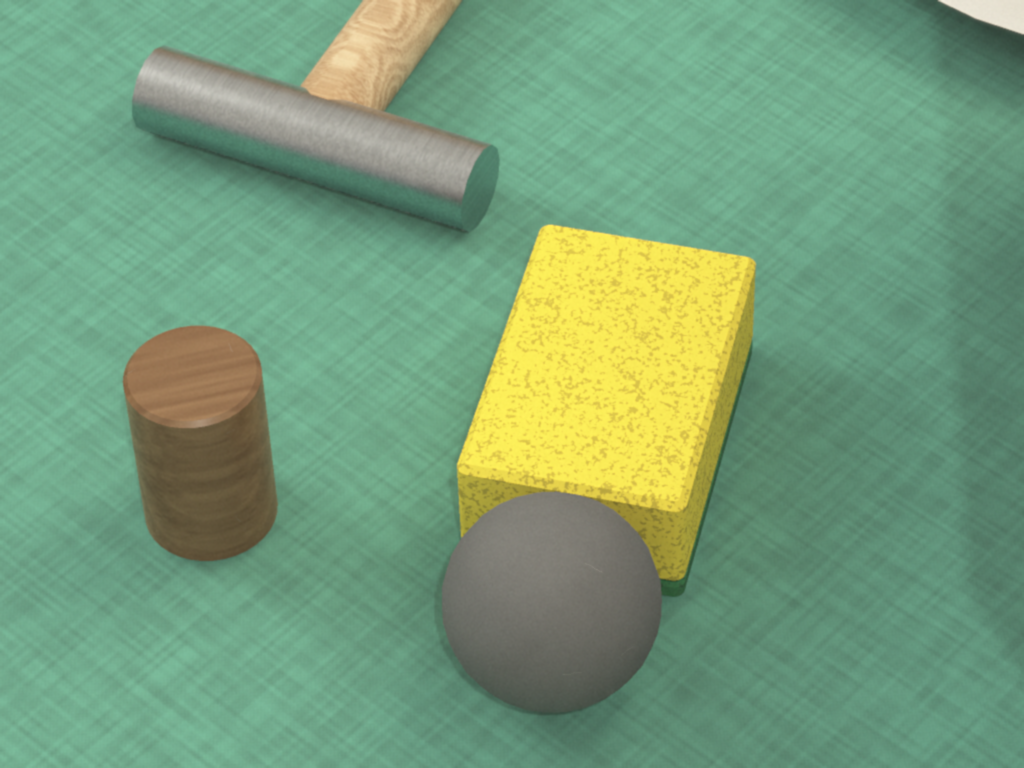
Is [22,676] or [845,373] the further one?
[845,373]

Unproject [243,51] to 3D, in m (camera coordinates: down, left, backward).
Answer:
(-0.104, 0.084, -1.044)

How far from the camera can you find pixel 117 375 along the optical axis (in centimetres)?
95.2

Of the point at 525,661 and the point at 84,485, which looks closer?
the point at 525,661

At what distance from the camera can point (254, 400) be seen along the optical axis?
2.859 feet

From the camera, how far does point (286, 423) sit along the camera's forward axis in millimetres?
938

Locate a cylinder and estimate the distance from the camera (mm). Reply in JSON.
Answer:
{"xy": [201, 442], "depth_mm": 868}

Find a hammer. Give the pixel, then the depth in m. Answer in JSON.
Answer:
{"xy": [331, 117], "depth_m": 0.984}

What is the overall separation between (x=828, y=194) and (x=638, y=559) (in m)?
0.193

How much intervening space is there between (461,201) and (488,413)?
4.05 inches

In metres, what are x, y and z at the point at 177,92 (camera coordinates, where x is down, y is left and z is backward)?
(-0.087, 0.100, -0.997)

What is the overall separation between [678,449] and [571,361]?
0.043 meters

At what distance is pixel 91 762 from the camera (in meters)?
0.861

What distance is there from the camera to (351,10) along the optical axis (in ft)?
3.465

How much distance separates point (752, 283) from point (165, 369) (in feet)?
0.547

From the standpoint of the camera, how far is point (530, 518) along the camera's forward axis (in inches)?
33.06

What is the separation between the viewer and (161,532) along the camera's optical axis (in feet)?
2.959

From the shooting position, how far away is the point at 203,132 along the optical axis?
0.998m
